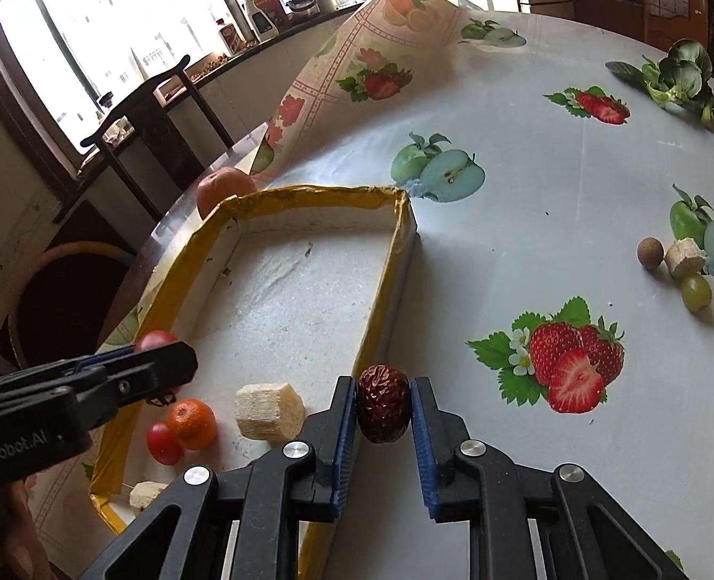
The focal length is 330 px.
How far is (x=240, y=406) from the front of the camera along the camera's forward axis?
0.174m

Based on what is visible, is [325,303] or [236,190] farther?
[236,190]

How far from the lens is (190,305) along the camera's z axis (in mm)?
271

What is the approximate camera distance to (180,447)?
192 millimetres

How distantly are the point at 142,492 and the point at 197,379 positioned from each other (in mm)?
105

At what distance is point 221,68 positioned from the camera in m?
0.936

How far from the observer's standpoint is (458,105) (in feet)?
0.970

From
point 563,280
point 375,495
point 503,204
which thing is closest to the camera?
point 375,495

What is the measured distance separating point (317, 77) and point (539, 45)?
293 millimetres

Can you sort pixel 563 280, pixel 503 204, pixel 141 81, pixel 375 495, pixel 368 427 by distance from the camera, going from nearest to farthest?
pixel 368 427
pixel 375 495
pixel 563 280
pixel 503 204
pixel 141 81

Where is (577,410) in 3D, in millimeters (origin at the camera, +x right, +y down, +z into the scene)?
(118, 65, 140)

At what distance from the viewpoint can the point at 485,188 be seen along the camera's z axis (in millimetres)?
248

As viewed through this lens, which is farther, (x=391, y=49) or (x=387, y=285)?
(x=391, y=49)

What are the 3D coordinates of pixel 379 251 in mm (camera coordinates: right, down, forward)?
(17, -29, 248)

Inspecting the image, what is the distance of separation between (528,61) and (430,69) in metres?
0.123

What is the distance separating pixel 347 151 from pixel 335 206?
0.111 m

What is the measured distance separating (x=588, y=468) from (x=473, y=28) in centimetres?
51.4

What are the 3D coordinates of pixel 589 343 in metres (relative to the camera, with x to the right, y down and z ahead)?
(0.137, 0.031, 0.158)

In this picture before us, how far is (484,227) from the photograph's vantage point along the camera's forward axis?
0.231 meters

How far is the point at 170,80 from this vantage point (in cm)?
89.7

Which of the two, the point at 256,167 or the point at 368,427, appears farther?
the point at 256,167

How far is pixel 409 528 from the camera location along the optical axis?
135mm

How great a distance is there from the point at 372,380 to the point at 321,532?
0.085m
